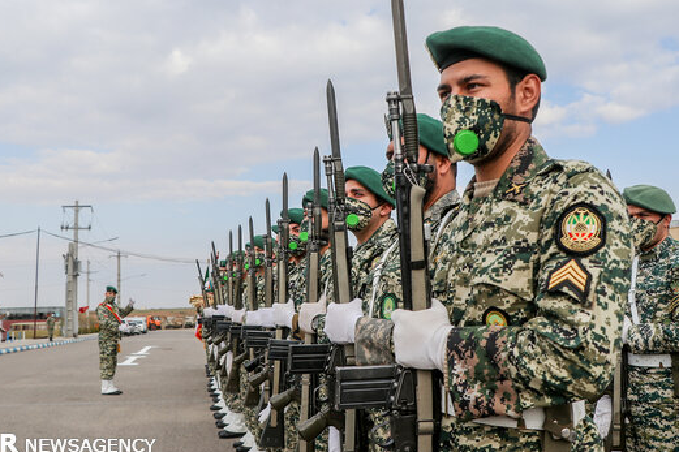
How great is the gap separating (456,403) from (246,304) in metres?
6.90

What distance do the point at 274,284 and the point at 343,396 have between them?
5220 mm

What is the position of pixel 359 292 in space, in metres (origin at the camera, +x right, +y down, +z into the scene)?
(0.10, 0.35, 3.45)

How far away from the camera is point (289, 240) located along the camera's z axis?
609 centimetres

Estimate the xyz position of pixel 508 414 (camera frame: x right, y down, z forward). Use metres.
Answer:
(0.44, 0.49, 1.70)

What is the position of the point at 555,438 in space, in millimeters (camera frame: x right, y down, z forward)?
(566, 557, 1733)

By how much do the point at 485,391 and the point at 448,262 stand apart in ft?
1.57

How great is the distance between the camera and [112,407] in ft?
34.1

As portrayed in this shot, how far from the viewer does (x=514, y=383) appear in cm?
167

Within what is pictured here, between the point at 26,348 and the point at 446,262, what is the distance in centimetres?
3057

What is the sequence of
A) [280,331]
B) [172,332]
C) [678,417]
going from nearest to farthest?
1. [678,417]
2. [280,331]
3. [172,332]

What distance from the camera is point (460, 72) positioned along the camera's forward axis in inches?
82.6

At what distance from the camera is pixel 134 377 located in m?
15.4

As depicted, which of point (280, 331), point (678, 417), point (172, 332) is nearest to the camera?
point (678, 417)

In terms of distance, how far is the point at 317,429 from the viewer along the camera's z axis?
331 cm

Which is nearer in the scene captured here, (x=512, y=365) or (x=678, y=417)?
(x=512, y=365)

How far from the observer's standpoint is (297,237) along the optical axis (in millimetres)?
6149

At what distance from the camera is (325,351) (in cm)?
386

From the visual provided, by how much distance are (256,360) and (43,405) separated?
21.4ft

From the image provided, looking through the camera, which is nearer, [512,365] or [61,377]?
[512,365]

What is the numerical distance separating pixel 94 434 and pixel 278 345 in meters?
4.68

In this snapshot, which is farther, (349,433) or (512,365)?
(349,433)

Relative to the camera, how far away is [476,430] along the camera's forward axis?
1.85 metres
